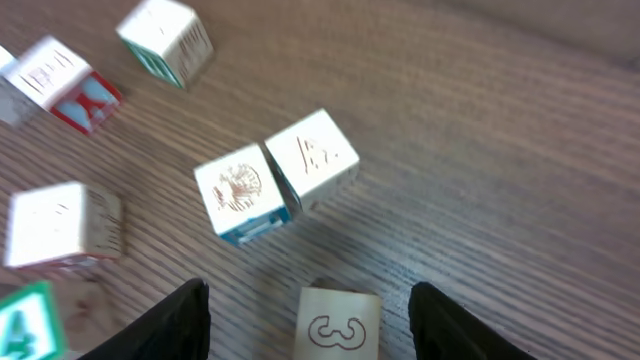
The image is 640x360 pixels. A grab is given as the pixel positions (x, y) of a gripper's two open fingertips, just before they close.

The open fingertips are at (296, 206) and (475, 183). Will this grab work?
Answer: No

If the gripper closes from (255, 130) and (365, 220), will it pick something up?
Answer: Yes

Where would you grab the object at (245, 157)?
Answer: [[260, 143], [309, 235]]

